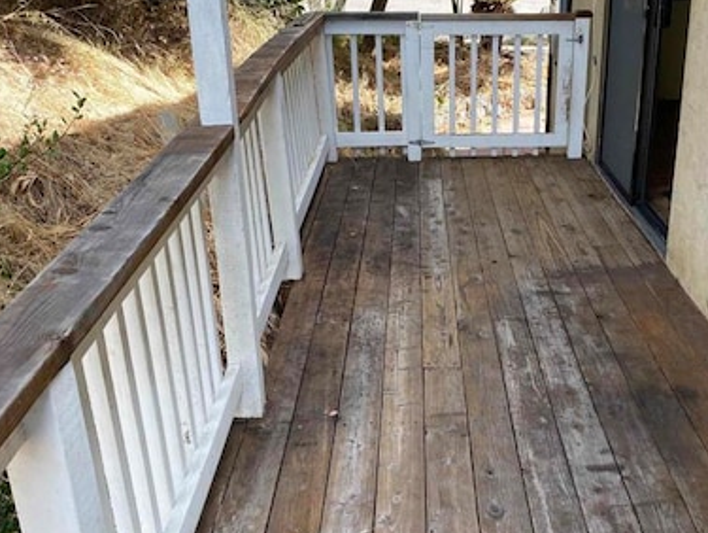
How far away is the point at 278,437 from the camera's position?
2.66 m

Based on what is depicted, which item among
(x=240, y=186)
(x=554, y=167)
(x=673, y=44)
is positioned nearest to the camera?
(x=240, y=186)

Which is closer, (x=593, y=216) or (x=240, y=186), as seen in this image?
(x=240, y=186)

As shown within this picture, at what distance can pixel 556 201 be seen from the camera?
4760 mm

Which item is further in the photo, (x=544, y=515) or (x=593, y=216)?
(x=593, y=216)

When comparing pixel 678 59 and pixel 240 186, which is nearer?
pixel 240 186

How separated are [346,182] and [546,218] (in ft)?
4.30

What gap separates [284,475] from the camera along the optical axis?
2464 millimetres

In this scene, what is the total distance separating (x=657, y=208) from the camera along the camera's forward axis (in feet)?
14.7

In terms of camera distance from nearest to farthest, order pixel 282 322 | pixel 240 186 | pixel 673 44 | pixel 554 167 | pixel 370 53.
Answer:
pixel 240 186 < pixel 282 322 < pixel 554 167 < pixel 673 44 < pixel 370 53

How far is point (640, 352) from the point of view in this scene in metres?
3.03

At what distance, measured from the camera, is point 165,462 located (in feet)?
6.95

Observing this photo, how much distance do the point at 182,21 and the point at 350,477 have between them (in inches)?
217

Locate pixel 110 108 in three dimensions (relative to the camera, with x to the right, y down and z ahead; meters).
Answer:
(-1.38, -0.89, 5.42)

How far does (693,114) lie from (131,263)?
2.52 meters

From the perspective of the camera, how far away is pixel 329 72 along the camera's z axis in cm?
562

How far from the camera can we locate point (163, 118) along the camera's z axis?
5373 millimetres

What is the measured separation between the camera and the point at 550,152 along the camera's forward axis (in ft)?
19.0

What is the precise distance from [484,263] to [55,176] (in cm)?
204

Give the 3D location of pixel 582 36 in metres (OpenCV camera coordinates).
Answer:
(1.33, -1.34, 5.29)

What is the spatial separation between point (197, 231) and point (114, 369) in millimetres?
591

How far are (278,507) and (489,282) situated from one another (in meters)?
1.68

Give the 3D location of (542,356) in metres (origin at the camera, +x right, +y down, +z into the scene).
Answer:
(0.65, 0.31, 3.05)
